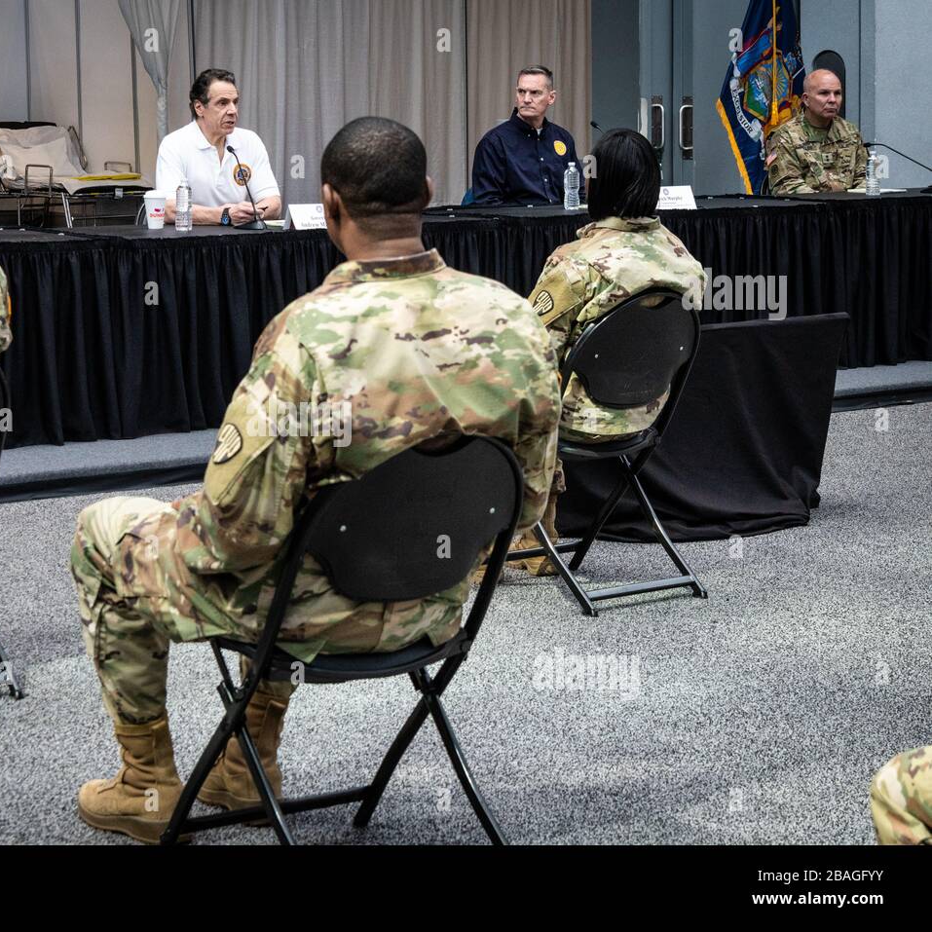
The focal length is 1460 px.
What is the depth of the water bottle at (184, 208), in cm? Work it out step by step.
Edge pixels: (183, 178), (183, 231)
True size ≈ 19.9 cm
Size in the image = 231 - 178 = 53 px
Distance from the camera = focal length × true size / size in the image = 1460 × 19.9 / 53 = 548.2 cm
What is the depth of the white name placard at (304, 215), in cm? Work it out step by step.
Edge pixels: (286, 218), (325, 219)
True size ≈ 13.9 cm
Size in the image = √((325 - 286)² + (219 - 218)²) = 39 px
Distance from the camera = focal length × true size / size in the image = 1460 × 13.9 / 39 = 520.4 cm
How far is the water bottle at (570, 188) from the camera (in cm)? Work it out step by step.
Edge pixels: (572, 161), (572, 210)
True size ≈ 20.3 cm
Size in the image = 210 - 161 = 49 px
Distance from the camera = focal length × true size / size in the image = 1460 × 20.3 / 49 = 604.9 cm
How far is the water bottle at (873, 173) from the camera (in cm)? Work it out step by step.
Edge pixels: (875, 150), (870, 196)
True size ≈ 20.6 cm
Size in the image = √((875 - 870)² + (196 - 150)²) = 46 px
Distance from the camera = focal length × true size / size in the image = 1460 × 20.6 / 46 = 653.8 cm
